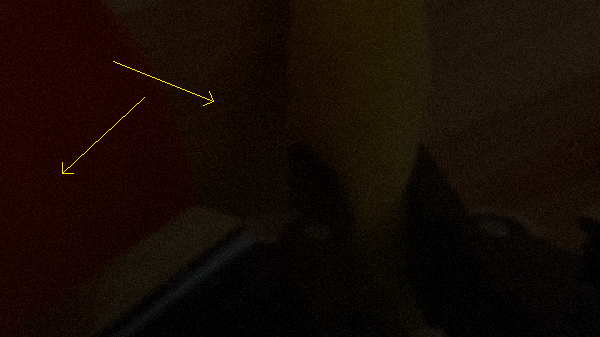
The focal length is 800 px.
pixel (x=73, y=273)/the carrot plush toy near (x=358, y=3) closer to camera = The carrot plush toy near (x=358, y=3).
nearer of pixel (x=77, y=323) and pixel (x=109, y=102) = Pixel (x=77, y=323).
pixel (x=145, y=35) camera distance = 17.6 centimetres.
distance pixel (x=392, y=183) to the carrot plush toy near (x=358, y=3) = 3.5 centimetres.
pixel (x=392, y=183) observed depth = 15.0 centimetres.
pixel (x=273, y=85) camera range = 18.9 centimetres.
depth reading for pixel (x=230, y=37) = 18.2 centimetres.
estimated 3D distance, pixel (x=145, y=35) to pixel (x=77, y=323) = 9.0 centimetres.
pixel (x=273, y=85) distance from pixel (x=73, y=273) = 6.5 centimetres.
